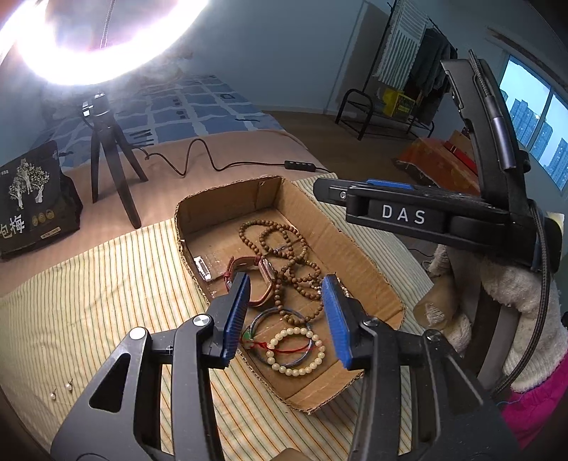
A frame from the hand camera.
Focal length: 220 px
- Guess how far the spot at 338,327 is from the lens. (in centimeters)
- 7.9cm.
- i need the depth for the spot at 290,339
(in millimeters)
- 215mm.
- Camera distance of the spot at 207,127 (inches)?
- 22.0in.
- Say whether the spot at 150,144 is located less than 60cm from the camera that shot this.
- Yes.
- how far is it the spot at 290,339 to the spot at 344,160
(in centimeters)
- 127.6cm.
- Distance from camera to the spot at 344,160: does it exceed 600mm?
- Yes.
